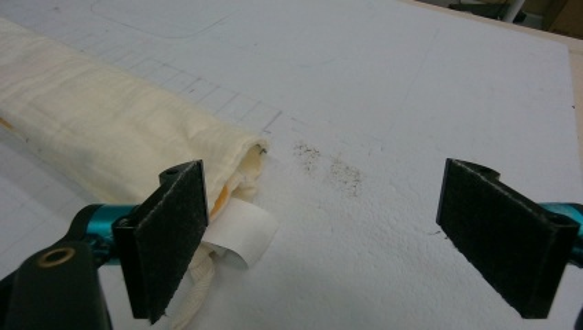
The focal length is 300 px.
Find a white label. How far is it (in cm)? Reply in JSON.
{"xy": [241, 234], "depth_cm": 15.0}
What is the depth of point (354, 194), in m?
0.17
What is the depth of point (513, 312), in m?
0.14
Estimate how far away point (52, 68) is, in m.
0.20
